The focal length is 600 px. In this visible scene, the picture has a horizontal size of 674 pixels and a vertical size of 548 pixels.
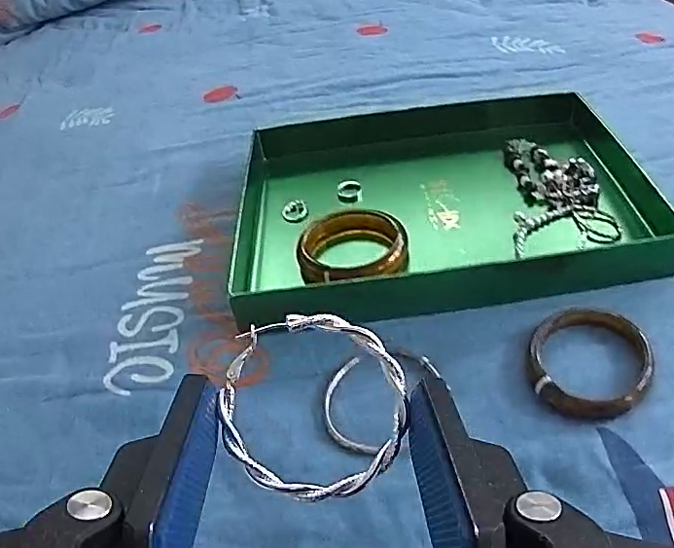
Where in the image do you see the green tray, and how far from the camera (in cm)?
(456, 277), 35.2 cm

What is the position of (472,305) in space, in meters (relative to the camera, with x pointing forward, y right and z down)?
(0.365, 0.084, 0.020)

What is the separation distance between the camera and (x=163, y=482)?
8.6 cm

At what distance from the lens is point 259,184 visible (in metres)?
0.493

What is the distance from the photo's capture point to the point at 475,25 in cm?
77.5

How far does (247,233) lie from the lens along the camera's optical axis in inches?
16.98

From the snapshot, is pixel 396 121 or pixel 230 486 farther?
pixel 396 121

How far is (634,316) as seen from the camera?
34.1cm

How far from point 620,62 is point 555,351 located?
0.473 meters

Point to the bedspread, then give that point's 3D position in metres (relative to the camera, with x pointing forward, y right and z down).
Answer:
[9,253], at (0.497, -0.304, -0.015)

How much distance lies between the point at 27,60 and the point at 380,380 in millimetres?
1046

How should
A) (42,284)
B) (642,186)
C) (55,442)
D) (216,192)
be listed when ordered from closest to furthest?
(55,442) < (642,186) < (42,284) < (216,192)

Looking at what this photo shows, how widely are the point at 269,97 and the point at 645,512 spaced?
564 millimetres

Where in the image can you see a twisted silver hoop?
(310, 414)

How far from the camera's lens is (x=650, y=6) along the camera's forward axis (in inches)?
31.44

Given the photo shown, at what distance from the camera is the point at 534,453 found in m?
0.287

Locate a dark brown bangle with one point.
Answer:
(590, 365)

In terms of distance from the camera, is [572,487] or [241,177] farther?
[241,177]

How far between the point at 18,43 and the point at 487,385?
4.233ft

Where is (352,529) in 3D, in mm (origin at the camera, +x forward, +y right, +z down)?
(276, 8, 125)

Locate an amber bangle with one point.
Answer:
(354, 245)

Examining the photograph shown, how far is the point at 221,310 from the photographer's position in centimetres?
39.8
